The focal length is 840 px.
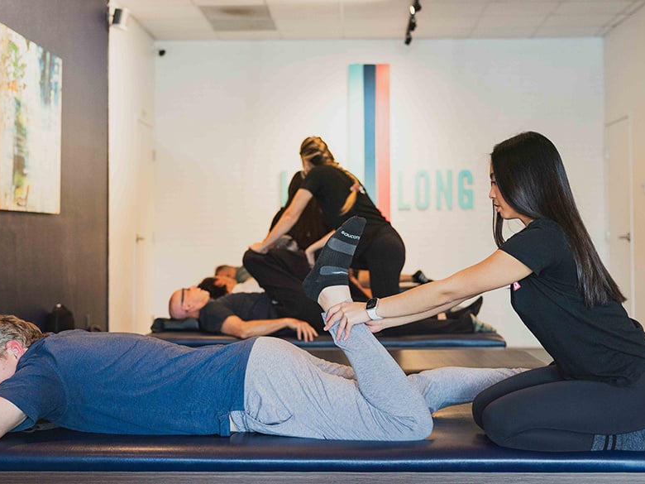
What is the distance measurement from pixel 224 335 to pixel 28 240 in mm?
1373

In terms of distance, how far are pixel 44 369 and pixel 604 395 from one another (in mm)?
1415

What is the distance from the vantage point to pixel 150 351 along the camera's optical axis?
223 centimetres

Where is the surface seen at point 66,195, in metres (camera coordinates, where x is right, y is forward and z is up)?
(-1.69, 5.48, 0.31)

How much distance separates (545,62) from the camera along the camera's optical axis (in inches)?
319

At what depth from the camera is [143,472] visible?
206 centimetres

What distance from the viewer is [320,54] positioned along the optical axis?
8159 millimetres

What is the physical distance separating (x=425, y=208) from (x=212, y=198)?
2.07m

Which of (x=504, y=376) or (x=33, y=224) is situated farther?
(x=33, y=224)

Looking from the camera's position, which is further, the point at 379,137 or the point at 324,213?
the point at 379,137

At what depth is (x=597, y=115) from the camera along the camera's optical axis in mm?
8053

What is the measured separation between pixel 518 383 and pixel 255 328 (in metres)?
2.01

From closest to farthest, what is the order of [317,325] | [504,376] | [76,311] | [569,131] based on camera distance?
[504,376] → [317,325] → [76,311] → [569,131]

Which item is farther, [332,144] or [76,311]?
[332,144]

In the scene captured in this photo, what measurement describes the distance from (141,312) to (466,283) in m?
5.90

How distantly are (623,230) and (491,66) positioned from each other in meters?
2.03

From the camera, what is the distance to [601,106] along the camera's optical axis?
8050 millimetres

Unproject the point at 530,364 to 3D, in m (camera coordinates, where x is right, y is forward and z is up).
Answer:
(0.90, 3.63, -0.53)

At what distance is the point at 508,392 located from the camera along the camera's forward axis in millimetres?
2400

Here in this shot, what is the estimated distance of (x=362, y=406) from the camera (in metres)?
2.23

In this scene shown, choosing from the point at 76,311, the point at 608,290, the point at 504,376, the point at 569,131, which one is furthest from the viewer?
the point at 569,131

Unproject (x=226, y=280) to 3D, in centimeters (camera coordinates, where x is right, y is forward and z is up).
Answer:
(-64, 556, -26)

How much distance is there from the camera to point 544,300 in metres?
2.20
